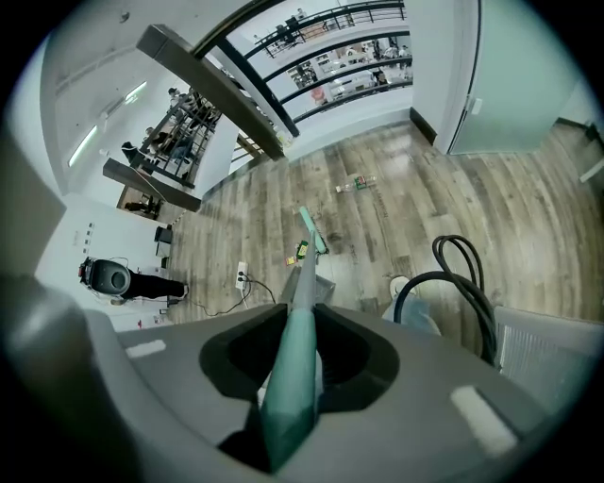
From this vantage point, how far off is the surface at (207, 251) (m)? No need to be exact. Maybe 1.37 m.
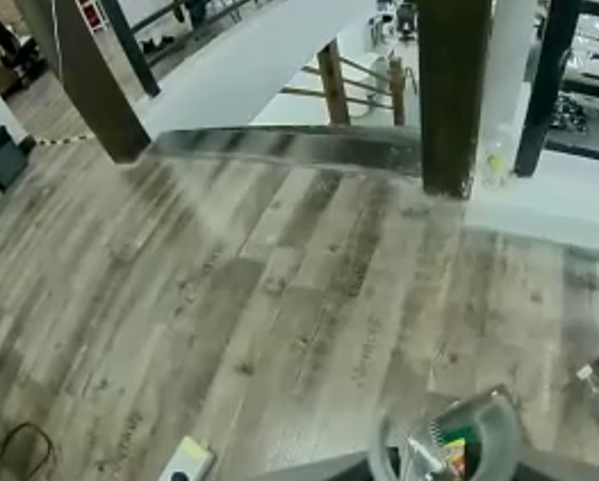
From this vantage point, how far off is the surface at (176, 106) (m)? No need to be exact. Maybe 1.78 m.
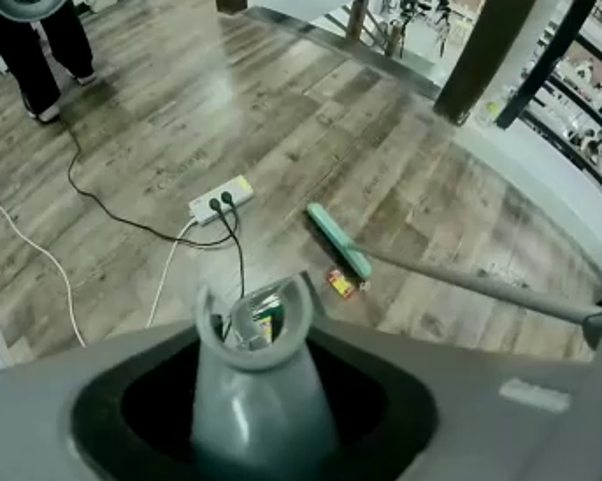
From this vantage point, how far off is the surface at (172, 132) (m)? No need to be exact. Maybe 0.89 m.
